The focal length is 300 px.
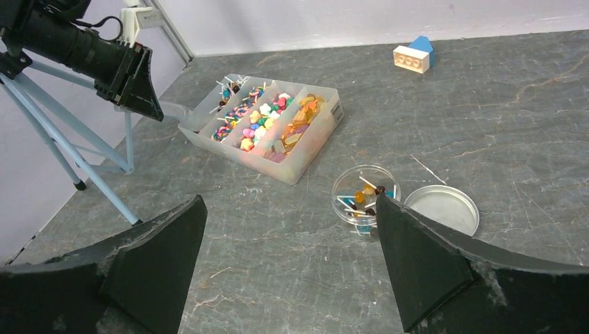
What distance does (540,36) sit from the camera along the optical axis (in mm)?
496

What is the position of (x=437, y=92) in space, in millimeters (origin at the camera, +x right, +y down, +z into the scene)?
(241, -126, 498)

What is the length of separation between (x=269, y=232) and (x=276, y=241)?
20 millimetres

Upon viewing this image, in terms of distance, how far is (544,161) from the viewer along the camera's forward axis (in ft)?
1.207

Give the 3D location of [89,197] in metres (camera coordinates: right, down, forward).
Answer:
(-0.451, 0.066, 0.659)

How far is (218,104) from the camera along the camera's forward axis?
0.658 m

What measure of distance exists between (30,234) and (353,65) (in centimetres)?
82.8

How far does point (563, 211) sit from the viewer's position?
12.90 inches

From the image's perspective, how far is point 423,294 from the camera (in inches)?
3.74

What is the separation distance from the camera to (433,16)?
57.9 centimetres

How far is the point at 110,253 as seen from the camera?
7.7cm

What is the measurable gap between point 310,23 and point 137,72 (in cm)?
42.1

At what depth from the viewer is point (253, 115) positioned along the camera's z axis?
55.2 cm

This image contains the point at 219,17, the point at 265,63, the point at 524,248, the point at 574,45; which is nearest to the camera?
the point at 524,248

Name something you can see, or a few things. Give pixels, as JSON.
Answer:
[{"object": "small round clear jar", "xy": [335, 191]}]

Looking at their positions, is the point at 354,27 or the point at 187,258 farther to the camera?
the point at 354,27

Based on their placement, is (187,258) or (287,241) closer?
(187,258)

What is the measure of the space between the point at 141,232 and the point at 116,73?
42.8 cm
